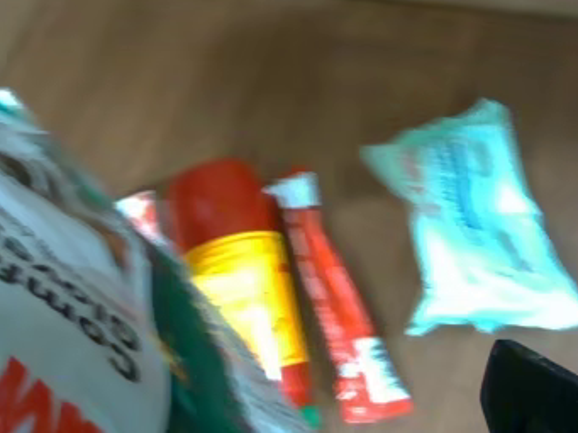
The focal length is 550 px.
Query: How far do the arm's fingertips sit from the yellow sriracha label at pixel (236, 264) in centimeters?
Result: 21.1 cm
Query: How far should the end effector advance along its axis to be level with the teal packet at pixel (448, 165) in centimeters?
Result: 19.9 cm
Query: Looking at the image, is the teal packet at pixel (448, 165) situated on the gripper's left or right?
Result: right
